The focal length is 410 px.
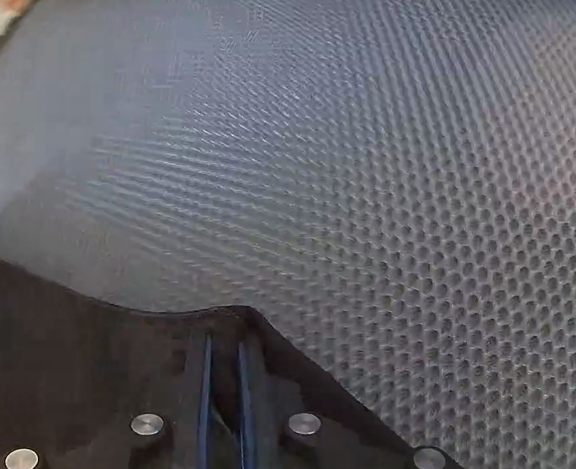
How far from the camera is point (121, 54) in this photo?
26.1cm

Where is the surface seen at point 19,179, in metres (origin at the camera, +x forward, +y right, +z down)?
(0.256, -0.198, -0.042)

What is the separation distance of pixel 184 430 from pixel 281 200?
11.2cm

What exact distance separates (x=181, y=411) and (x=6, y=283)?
0.174m

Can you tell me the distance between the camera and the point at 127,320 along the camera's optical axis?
0.159m

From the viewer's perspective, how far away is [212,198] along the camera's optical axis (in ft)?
0.599

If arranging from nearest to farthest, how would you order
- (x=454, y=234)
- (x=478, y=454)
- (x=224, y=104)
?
(x=478, y=454) < (x=454, y=234) < (x=224, y=104)

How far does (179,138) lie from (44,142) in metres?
0.135

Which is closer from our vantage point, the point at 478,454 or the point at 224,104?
the point at 478,454

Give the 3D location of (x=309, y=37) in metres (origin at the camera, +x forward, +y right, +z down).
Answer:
(0.198, 0.014, -0.103)

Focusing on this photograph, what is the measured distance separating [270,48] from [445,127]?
10.5cm

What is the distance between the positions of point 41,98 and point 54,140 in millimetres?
73

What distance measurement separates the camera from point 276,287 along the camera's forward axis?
15.7cm

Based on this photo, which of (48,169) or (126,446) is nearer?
(126,446)

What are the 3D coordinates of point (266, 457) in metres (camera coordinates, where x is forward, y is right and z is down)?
(0.070, -0.003, 0.042)

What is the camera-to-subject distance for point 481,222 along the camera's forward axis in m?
0.137

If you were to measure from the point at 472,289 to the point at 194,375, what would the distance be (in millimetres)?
97

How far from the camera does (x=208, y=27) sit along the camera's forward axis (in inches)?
9.19

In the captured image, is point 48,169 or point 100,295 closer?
point 100,295

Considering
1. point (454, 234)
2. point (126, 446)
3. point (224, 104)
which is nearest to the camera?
point (126, 446)

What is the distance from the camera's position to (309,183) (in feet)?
0.552

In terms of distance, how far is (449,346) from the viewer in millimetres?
128

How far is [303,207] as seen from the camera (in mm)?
165
